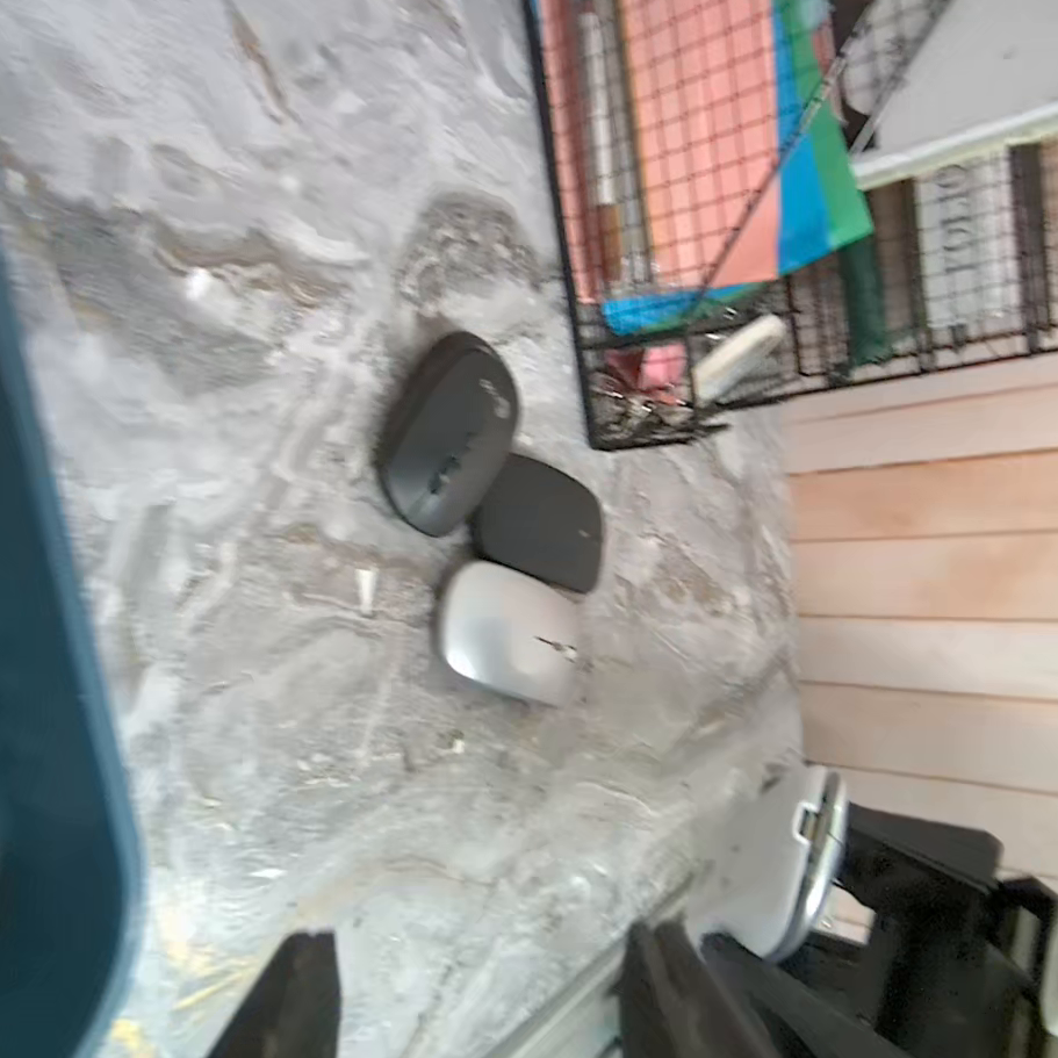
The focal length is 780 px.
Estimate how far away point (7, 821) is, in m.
0.22
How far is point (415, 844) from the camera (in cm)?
35.3
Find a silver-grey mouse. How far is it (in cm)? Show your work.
Position in the image: (505, 619)
Opposite edges: (491, 687), (531, 578)
Size in the image = sqrt((531 - 491)^2 + (687 - 578)^2) = 116 px
Actual size: about 5.4 cm
Depth = focal length * actual size / size in the image = 780 * 5.4 / 116 = 36.3 cm
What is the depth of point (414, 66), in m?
0.37
